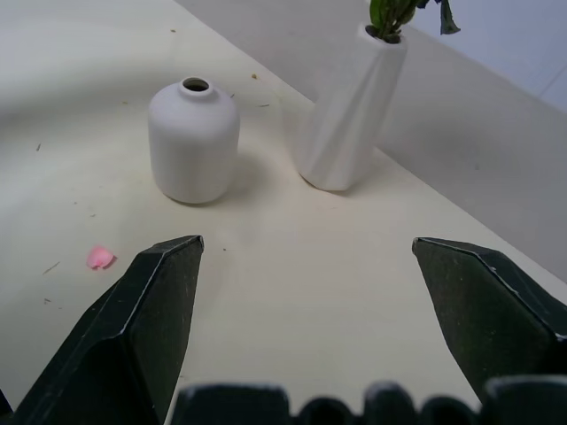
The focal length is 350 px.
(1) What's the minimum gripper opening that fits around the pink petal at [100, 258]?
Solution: 1.8 centimetres
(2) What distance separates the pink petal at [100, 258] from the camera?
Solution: 25.6 centimetres
